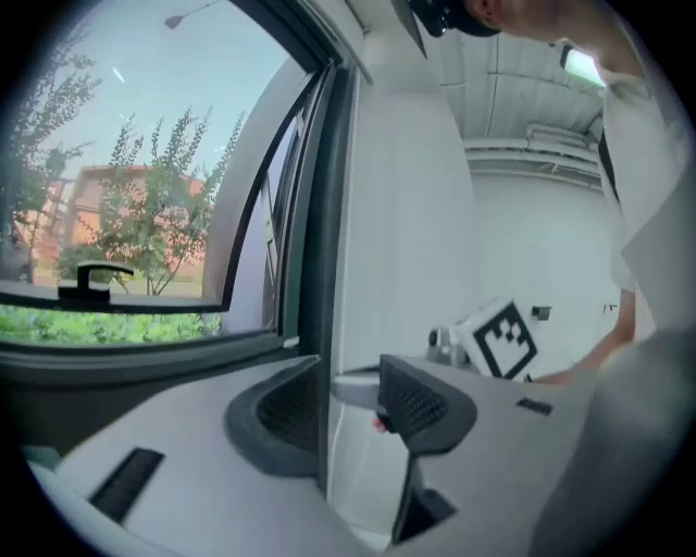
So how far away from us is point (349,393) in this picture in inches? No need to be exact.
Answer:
approximately 5 in
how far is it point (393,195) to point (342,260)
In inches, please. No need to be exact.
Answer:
approximately 6 in
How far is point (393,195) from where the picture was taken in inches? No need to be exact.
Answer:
approximately 10 in
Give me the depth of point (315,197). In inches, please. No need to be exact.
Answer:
approximately 11 in
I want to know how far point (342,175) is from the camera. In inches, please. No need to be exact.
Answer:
approximately 12 in
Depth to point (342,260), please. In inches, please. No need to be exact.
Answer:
approximately 11 in
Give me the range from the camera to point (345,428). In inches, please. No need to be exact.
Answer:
approximately 10 in
